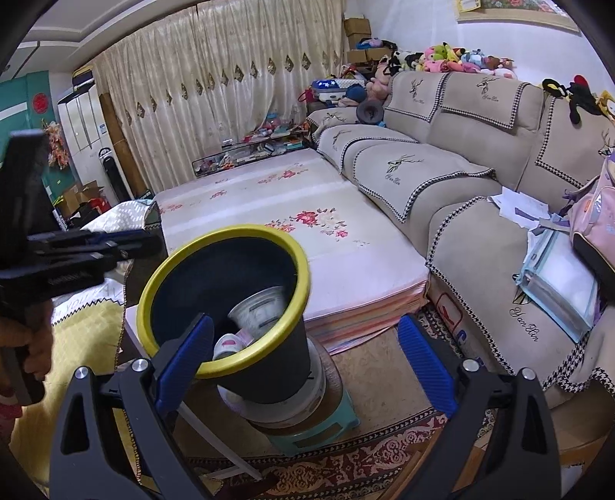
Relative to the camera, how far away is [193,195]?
1.84 m

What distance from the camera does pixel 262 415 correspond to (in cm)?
34.9

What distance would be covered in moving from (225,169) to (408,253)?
2039 mm

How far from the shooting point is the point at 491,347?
44.0 centimetres

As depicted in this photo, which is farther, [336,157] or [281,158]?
[281,158]

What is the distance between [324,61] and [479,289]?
272.8cm

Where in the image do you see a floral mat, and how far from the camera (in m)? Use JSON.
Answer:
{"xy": [292, 215], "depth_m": 1.263}

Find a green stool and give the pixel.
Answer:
(319, 435)

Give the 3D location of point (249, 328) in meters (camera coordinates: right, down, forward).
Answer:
(-0.082, 0.112, 0.327)

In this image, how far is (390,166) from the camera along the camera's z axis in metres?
0.96

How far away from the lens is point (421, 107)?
4.118 ft

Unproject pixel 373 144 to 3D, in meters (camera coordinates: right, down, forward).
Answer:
(0.394, -0.621, 1.228)

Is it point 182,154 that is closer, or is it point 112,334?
point 112,334

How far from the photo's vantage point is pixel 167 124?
205.9 centimetres

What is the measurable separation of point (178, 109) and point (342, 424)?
9.735 ft

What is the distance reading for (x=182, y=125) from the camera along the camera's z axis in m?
2.14

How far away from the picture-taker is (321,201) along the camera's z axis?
52.65 inches

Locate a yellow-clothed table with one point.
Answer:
(85, 327)

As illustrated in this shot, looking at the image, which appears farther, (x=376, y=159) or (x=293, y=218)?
(x=293, y=218)

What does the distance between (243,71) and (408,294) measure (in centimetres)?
263.4
